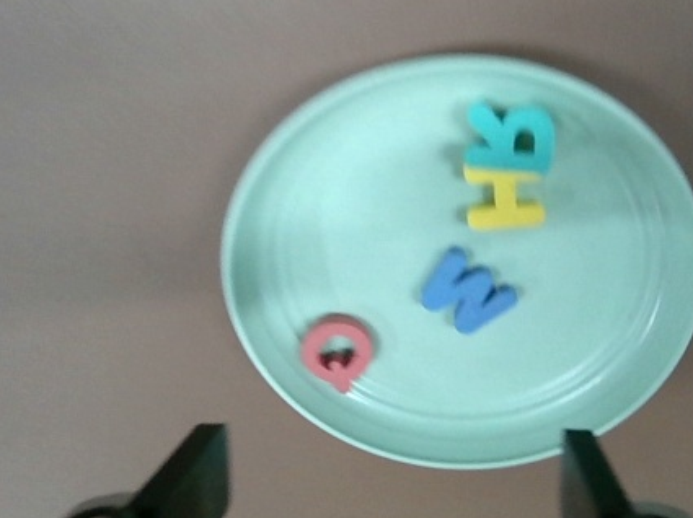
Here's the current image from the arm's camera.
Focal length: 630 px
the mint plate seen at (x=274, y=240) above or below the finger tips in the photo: above
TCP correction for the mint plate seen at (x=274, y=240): left by 5.9 centimeters, then up by 4.8 centimeters
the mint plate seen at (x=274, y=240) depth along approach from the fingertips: 11.0 centimeters
